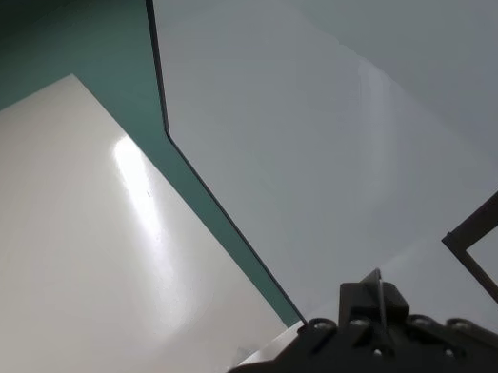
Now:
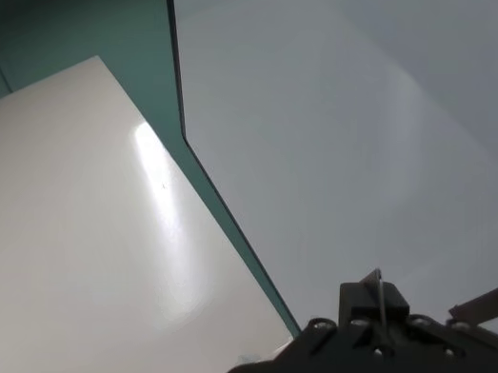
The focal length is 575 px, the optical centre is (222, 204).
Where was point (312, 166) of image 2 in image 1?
[296, 129]
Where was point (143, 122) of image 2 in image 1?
[123, 136]
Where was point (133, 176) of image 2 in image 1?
[117, 187]
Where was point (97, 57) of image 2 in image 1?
[73, 75]
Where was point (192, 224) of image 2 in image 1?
[179, 228]
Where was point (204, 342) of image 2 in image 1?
[200, 340]
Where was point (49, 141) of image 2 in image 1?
[30, 160]
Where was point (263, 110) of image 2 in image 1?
[244, 84]
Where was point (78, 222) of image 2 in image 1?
[65, 235]
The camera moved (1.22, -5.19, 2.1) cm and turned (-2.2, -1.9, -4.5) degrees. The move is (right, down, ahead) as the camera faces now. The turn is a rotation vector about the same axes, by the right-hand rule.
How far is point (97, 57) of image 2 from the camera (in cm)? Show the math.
In image 1: (73, 75)
Lens distortion: small
Without the rotation = (73, 75) rotated by (2.2, 1.9, 4.5) degrees = (103, 42)
Disparity in y = 42 - 57 = -15 px
Pixels from centre = 42 - 204 = -162 px
Depth = (focal length · move down - pixels from centre · move ahead) / disparity = (575 · (-5.19) - (-162) · 2.1) / (-15) = (-2984.25 - (-340.2)) / (-15) = -2644.05 / (-15) = 176.3 cm
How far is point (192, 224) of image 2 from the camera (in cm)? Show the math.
In image 1: (179, 228)
Lens distortion: small
Without the rotation = (179, 228) rotated by (2.2, 1.9, 4.5) degrees = (197, 203)
Disparity in y = 203 - 224 = -21 px
Pixels from centre = 203 - 204 = -1 px
Depth = (focal length · move down - pixels from centre · move ahead) / disparity = (575 · (-5.19) - (-1) · 2.1) / (-21) = (-2984.25 - (-2.1)) / (-21) = -2982.15 / (-21) = 142.0 cm
